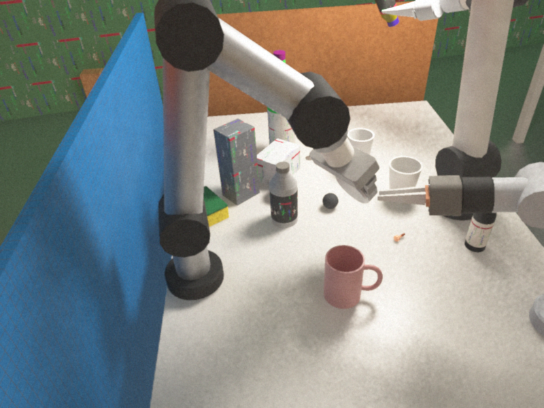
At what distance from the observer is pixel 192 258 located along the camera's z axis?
2.799 ft

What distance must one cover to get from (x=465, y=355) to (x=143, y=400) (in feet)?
2.240

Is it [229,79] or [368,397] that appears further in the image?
[368,397]

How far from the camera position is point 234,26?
4.565 ft

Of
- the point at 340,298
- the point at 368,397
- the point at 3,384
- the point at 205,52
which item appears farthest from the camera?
the point at 340,298

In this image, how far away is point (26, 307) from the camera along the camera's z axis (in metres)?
0.541

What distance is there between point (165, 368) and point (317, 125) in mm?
488

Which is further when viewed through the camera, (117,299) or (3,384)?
(117,299)

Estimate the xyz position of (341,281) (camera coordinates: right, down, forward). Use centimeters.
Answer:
(12.6, 14.1, 81.4)

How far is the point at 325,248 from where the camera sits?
0.992 meters

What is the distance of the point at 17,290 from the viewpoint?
52.3 cm

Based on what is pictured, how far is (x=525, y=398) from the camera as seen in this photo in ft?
2.324

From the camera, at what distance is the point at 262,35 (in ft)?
4.636

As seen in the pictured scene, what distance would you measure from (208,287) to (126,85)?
20.90 inches

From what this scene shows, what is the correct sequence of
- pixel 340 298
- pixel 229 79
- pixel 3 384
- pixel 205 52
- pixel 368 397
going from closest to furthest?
pixel 3 384, pixel 205 52, pixel 229 79, pixel 368 397, pixel 340 298

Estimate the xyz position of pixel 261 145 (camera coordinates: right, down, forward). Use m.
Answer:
(-0.032, -0.178, 1.354)

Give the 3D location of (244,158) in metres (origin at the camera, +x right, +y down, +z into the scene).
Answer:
(-0.066, -0.110, 1.066)

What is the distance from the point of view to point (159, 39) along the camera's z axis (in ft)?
1.927

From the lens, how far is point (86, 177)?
767 mm

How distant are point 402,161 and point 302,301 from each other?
0.450 m

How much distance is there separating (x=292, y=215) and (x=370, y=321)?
1.017 ft

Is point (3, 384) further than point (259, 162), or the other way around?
point (259, 162)

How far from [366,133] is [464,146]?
0.274 m
